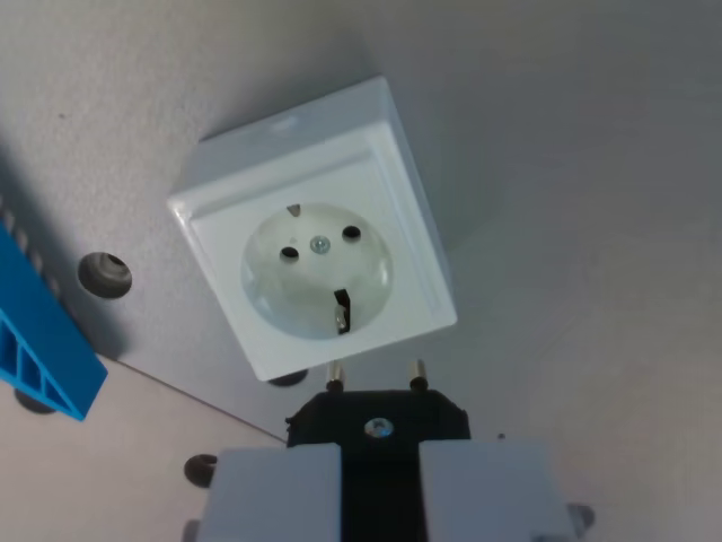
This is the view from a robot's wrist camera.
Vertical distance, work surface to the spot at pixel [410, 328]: 50 millimeters.
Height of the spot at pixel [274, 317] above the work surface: 48 millimeters.
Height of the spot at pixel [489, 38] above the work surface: 0 millimeters.
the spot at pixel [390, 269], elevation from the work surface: 47 millimeters.
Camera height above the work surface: 209 millimeters.
